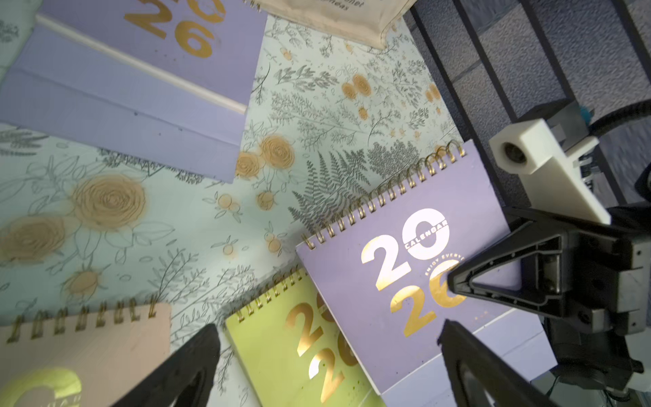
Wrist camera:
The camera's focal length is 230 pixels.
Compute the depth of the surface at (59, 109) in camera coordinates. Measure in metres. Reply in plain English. 0.167m from the camera.
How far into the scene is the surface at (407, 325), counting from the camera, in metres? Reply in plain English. The surface at (407, 325) sits about 0.181m away.
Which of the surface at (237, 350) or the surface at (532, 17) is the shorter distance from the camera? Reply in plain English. I'd say the surface at (237, 350).
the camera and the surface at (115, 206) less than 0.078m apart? No.
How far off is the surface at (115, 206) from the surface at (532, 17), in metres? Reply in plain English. I get 0.722m.
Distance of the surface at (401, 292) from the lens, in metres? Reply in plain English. Approximately 0.178m.
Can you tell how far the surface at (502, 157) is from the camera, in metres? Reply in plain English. Somewhere near 0.185m.
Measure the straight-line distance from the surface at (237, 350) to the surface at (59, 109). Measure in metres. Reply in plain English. About 0.214m, straight-line.
